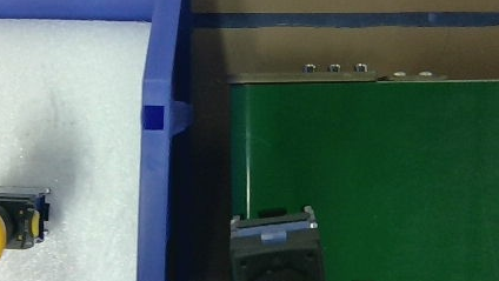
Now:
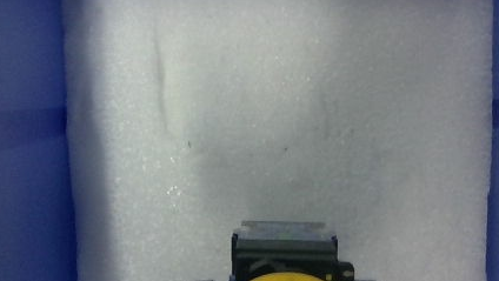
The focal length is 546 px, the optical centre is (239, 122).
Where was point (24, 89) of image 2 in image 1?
out of view
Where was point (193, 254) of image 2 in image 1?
out of view
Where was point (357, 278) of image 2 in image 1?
[74, 222]
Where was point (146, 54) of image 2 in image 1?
out of view
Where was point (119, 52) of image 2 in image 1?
out of view
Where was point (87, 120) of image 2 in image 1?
out of view
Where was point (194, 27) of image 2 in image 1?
out of view
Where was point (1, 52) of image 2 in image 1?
out of view
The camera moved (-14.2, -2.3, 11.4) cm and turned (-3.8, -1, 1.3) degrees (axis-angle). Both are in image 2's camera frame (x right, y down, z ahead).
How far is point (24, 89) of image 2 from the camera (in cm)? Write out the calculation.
In image 1: out of view, so can't triangulate
Depth ≈ 18.8 cm
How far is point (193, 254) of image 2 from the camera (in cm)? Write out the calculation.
In image 1: out of view, so can't triangulate
Depth ≈ 22.4 cm
